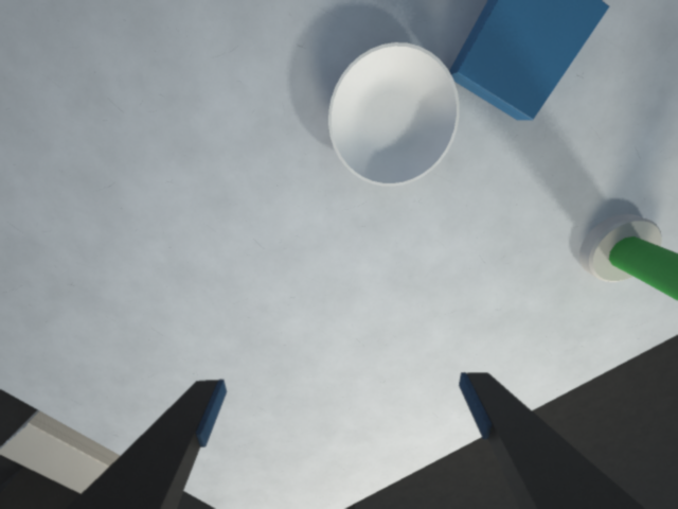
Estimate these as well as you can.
The box at (523, 51) sits 29.4 cm from the camera.
The bowl at (393, 113) sits 33.9 cm from the camera.
Pixel (97, 168) sits 35.7 cm from the camera.
